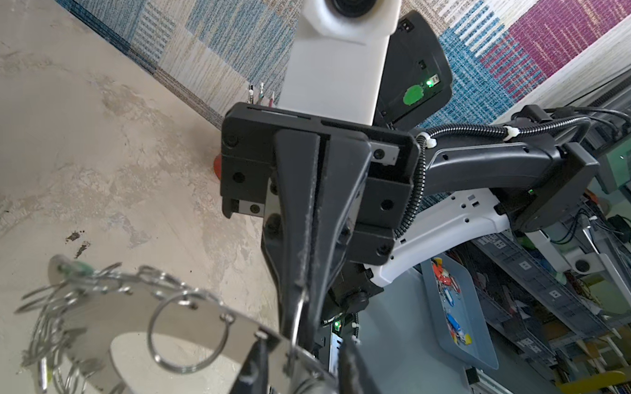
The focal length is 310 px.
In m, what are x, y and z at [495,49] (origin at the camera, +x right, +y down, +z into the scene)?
(0.338, -0.261, 0.577)

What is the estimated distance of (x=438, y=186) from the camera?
1.033 ft

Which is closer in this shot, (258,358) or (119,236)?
(258,358)

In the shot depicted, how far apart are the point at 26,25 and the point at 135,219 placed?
376 millimetres

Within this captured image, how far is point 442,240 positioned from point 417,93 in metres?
0.25

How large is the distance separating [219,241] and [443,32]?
0.54 metres

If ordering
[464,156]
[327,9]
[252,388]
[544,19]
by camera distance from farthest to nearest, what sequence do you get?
[544,19] → [464,156] → [327,9] → [252,388]

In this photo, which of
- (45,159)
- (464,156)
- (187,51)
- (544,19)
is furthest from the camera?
(187,51)

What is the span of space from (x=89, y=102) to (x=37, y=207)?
0.20 meters

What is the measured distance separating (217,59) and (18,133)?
37.5 cm

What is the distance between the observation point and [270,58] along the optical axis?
62.9 centimetres

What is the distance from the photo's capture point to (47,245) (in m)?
0.34

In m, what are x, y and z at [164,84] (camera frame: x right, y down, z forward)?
(-0.352, -0.246, 0.691)

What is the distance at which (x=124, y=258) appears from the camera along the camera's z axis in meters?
0.39

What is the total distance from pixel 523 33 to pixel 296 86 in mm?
600

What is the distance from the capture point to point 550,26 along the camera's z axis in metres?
0.55

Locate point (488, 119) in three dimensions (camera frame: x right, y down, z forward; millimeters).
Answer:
(365, -157, 660)

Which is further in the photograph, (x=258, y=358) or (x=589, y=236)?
(x=589, y=236)

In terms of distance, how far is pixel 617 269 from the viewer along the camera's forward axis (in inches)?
20.68

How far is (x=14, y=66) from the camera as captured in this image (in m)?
0.43

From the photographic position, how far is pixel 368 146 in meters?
0.14

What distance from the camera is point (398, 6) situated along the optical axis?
116 mm
